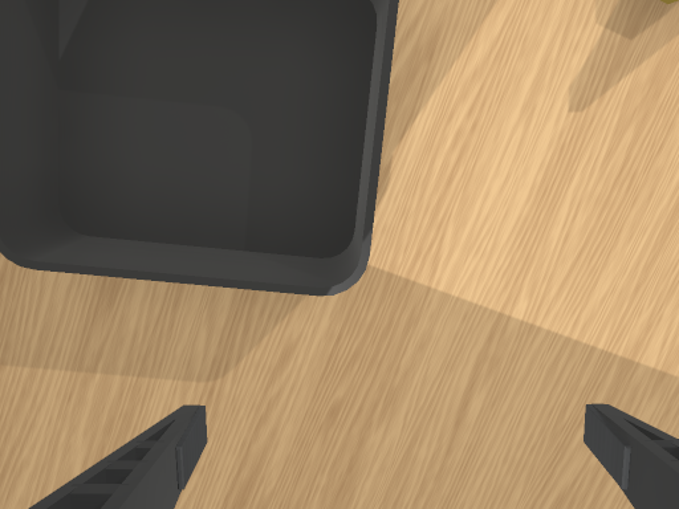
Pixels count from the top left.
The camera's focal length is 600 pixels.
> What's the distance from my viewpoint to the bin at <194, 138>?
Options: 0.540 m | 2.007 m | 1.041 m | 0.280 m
0.280 m
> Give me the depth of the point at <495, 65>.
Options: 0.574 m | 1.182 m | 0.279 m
0.279 m
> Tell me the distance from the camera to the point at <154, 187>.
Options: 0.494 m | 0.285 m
0.285 m
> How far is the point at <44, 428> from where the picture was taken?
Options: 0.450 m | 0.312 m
0.312 m
